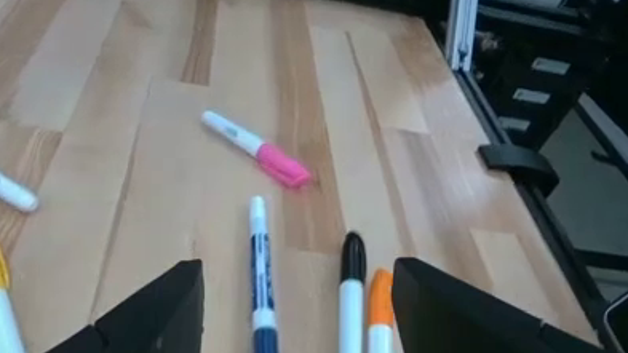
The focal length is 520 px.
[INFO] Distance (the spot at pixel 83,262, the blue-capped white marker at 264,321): 9.4 cm.
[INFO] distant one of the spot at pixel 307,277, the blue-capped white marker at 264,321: The spot at pixel 307,277.
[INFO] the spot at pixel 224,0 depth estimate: 50.8 cm.
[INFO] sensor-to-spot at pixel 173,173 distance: 30.8 cm.
